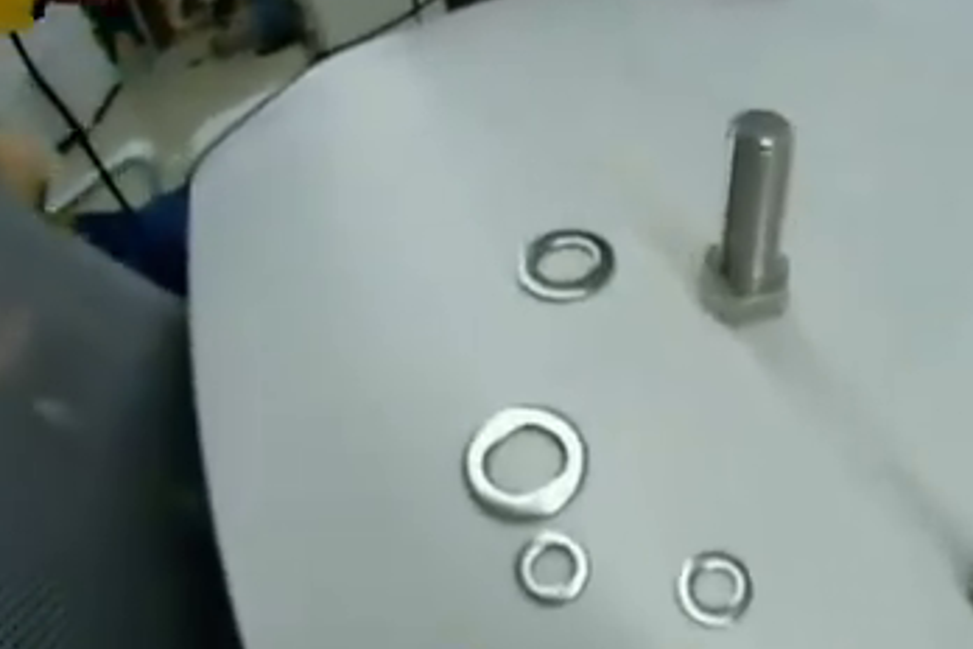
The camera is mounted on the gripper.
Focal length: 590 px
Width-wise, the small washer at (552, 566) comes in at 1.8 cm.
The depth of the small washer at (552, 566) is 15.2 cm.
